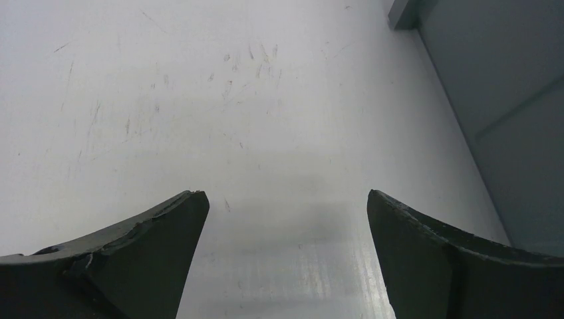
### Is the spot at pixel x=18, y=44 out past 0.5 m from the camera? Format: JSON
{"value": false}

